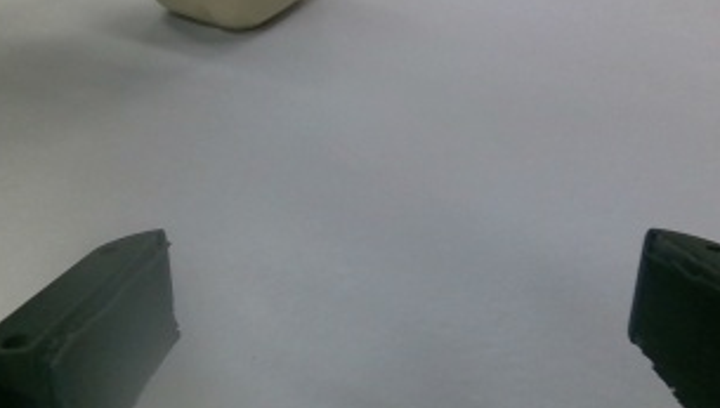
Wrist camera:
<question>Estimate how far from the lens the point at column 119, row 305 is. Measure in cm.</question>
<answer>7.1 centimeters</answer>
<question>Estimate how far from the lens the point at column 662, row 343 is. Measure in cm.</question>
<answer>8.5 centimeters</answer>
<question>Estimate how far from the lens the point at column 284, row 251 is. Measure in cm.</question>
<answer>17.2 centimeters</answer>
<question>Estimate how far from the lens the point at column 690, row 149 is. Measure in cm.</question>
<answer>20.0 centimeters</answer>
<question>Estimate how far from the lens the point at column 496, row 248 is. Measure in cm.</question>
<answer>16.9 centimeters</answer>
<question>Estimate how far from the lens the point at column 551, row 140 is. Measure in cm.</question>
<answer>20.8 centimeters</answer>
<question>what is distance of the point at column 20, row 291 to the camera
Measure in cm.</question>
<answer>16.4 centimeters</answer>
